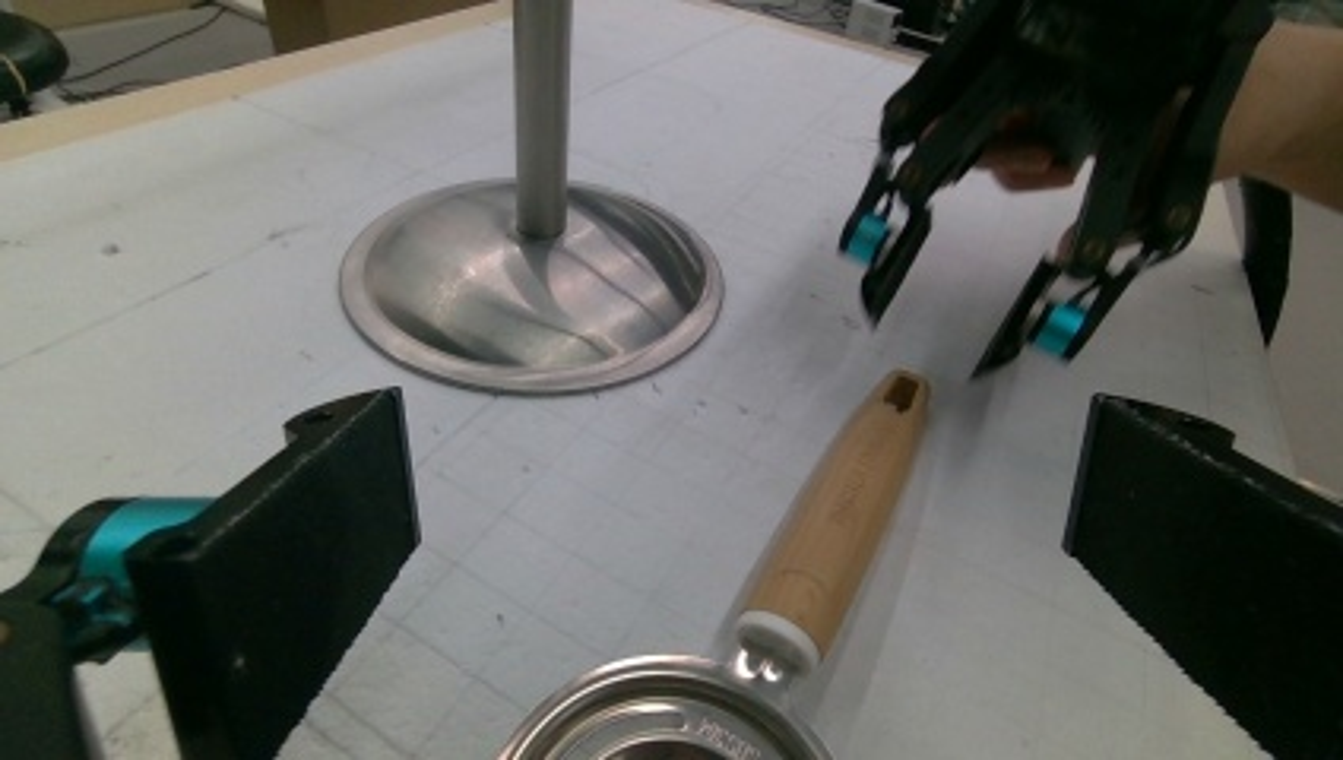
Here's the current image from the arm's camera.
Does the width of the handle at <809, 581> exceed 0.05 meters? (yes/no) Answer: No
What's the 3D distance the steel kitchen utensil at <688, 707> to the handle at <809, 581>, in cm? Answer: They're about 3.9 centimeters apart.
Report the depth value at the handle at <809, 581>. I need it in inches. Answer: Depth: 6.4 inches.
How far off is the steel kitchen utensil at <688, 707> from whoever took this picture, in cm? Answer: 14.7 centimeters from the camera.
